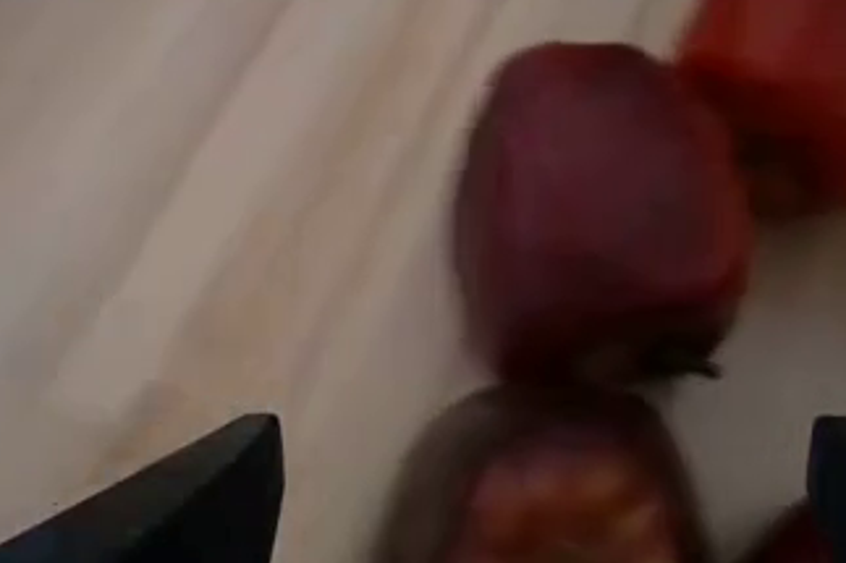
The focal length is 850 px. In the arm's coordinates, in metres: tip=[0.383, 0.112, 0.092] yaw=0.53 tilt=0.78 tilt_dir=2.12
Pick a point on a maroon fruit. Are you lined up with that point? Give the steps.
Maroon fruit: at (540, 556)
Spot straight below the gripper: (552, 501)
Offset right in the image ≈ -0.002 m
Offset up in the image ≈ -0.008 m
Image right, in the arm's axes = (cos(yaw), sin(yaw)) = (cos(0.53), sin(0.53)) = (0.863, 0.506)
Image up, in the arm's axes = (-sin(yaw), cos(yaw)) = (-0.506, 0.863)
Move = offset right × image right + offset up × image up = -0.002 × (0.863, 0.506) + (-0.008) × (-0.506, 0.863) = (0.002, -0.008) m
Target = tip + move = (0.383, 0.112) + (0.002, -0.008) = (0.385, 0.104) m
Distance to move = √(0.002² + (-0.008)²) = 0.008 m
Lined up (within 0.02 m)? 0.008 < 0.02, so yes
